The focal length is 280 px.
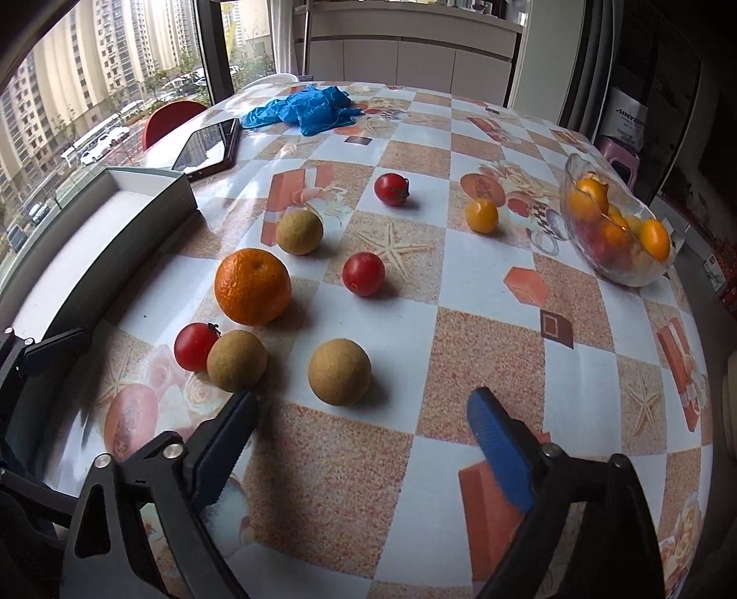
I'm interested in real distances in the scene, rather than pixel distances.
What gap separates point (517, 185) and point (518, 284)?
0.132 meters

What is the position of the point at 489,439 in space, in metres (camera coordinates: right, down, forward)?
(0.046, 0.044, 0.087)

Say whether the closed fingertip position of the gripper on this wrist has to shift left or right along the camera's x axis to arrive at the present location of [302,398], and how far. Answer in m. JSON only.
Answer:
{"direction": "left", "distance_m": 0.027}

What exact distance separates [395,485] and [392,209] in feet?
0.550

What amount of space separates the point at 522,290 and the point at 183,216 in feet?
0.816

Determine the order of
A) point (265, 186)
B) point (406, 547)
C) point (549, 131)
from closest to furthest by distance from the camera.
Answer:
point (406, 547) < point (265, 186) < point (549, 131)

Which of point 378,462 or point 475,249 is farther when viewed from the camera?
point 475,249

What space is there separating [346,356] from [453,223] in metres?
0.129

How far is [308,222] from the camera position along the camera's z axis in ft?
0.485

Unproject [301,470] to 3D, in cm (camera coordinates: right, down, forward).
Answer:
(-2.4, 6.4, 10.2)

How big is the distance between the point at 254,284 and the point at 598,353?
19.5cm

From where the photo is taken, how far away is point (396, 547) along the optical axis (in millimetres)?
84

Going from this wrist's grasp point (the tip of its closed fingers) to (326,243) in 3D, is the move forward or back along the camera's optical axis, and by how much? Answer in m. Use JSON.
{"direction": "forward", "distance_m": 0.039}

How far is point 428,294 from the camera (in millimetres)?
148

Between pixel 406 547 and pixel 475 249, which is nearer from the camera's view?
pixel 406 547

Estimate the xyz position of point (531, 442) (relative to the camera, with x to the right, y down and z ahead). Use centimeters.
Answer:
(5.2, 3.9, 6.9)

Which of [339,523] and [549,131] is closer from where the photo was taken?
[339,523]

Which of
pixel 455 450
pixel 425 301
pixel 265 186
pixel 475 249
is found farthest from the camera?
pixel 265 186

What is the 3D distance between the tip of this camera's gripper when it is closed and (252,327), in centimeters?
6.5

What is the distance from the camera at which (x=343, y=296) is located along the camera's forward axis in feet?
0.484

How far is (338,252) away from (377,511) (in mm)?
136

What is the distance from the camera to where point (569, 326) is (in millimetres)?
138

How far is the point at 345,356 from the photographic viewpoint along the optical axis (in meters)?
0.104

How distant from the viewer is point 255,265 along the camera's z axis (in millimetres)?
119

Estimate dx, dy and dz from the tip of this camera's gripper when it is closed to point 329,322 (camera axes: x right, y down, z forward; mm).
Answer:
(-17, -33, 10)

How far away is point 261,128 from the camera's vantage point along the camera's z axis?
289mm

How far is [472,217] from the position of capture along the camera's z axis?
17.0 centimetres
